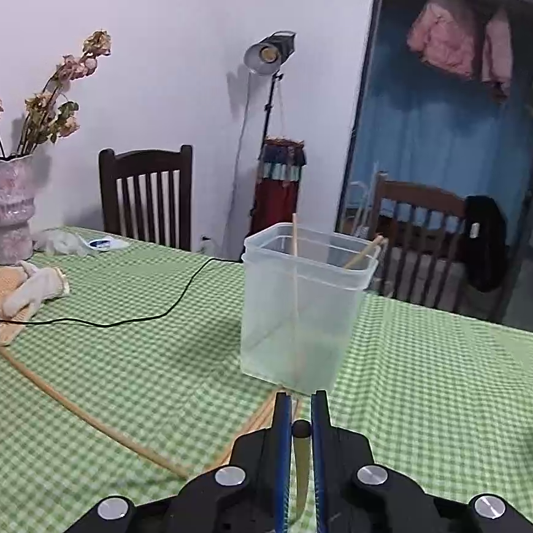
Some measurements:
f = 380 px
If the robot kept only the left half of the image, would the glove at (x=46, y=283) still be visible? yes
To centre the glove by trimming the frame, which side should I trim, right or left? right
